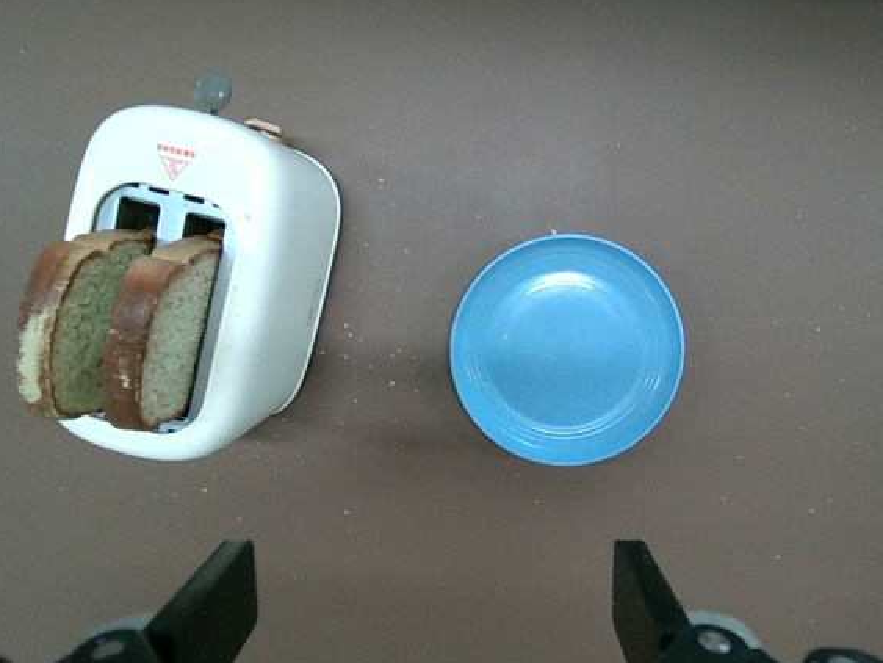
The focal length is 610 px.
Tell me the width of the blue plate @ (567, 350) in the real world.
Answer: About 19.7 cm.
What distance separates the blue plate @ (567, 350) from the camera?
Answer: The depth is 52.7 cm.
